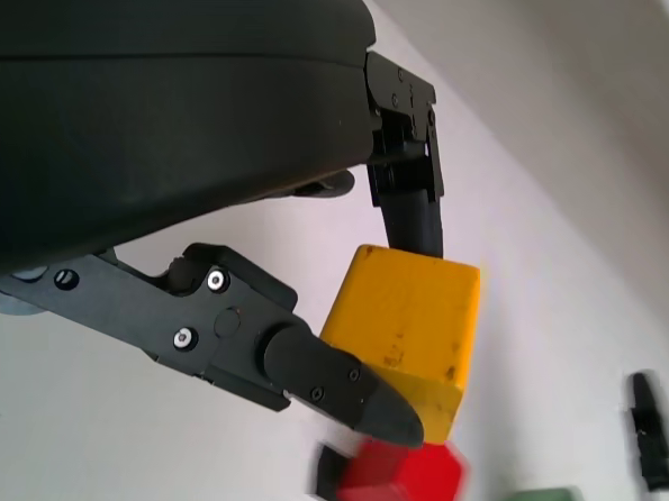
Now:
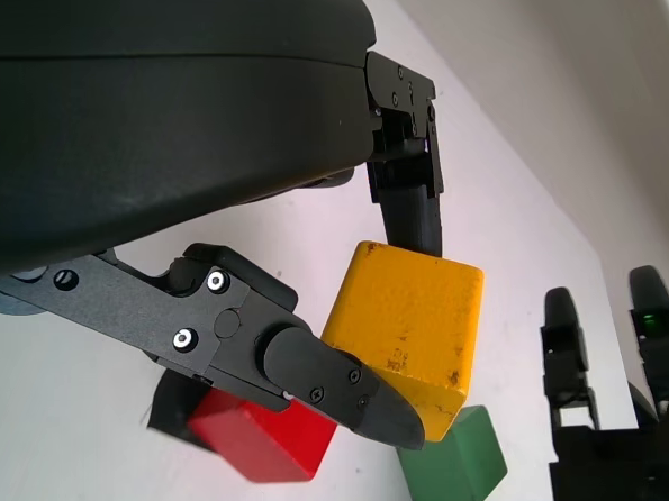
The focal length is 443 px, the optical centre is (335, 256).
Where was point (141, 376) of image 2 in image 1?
[305, 452]
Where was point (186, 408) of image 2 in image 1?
[333, 478]
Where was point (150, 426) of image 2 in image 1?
[315, 494]
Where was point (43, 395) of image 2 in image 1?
[248, 465]
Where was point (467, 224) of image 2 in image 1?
[541, 308]
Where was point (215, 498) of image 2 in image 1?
out of view
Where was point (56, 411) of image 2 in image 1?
[256, 478]
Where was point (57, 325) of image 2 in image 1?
[253, 411]
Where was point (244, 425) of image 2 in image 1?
[392, 496]
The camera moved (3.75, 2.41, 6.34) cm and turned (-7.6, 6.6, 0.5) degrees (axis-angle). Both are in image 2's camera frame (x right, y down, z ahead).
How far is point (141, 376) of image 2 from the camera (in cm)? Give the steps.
Match in image 1: (305, 452)
Lens distortion: small
Without the rotation = (305, 452) rotated by (7.6, -6.6, -0.5) degrees = (257, 388)
Disparity in x = 257 − 141 = 116 px
Pixels from centre = 257 − 335 = -78 px
Depth = (focal length × move right − pixels from centre × move ahead) / disparity = (443 × 3.75 − (-78) × 6.34) / 116 = (1661.25 − (-494.52)) / 116 = 2155.77 / 116 = 18.6 cm
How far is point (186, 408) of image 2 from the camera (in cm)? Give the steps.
Match in image 1: (333, 478)
Lens distortion: small
Without the rotation = (333, 478) rotated by (7.6, -6.6, -0.5) degrees = (285, 410)
Disparity in x = 285 − 186 = 99 px
Pixels from centre = 285 − 335 = -50 px
Depth = (focal length × move right − pixels from centre × move ahead) / disparity = (443 × 3.75 − (-50) × 6.34) / 99 = (1661.25 − (-317)) / 99 = 1978.25 / 99 = 20.0 cm
